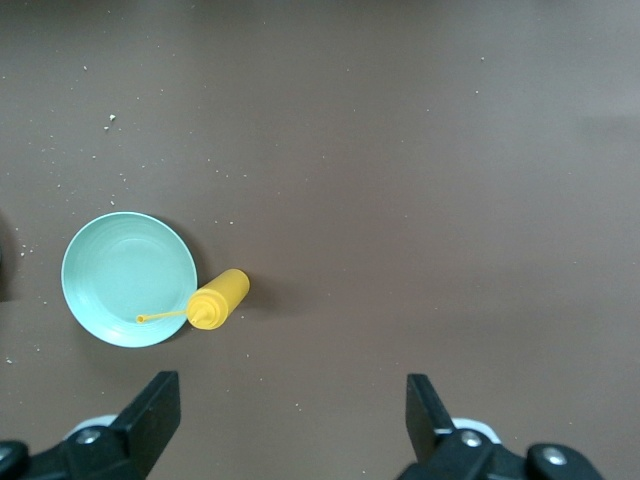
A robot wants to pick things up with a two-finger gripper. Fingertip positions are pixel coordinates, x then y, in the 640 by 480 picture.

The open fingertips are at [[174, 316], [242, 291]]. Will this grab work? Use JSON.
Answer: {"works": true}

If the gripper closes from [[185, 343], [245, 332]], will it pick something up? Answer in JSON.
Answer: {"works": false, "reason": "misses"}

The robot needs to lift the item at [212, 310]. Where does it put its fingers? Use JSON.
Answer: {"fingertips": [[189, 284], [230, 329]]}

